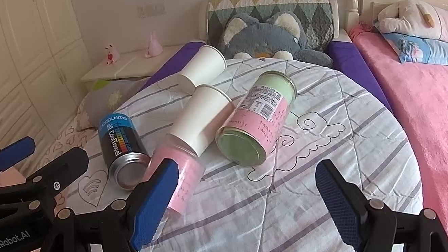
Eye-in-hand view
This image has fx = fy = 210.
Input: After rotating the image 180 degrees, does the grey plush toy appear to the left of the white paper cup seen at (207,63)?
Output: yes
Input: Were both items moved onto the same ray from the camera without changing their distances, which would be the occluded one, the grey plush toy or the white paper cup?
Output: the grey plush toy
Input: If someone meant to list the white paper cup and the grey plush toy from right to left but mistakenly went left to right, which would they name first, the white paper cup or the grey plush toy?
Output: the white paper cup
Input: If a portrait-mode effect kept the foreground crisp and blurred the background, which of the grey plush toy or the white paper cup would end up sharper?
Output: the white paper cup
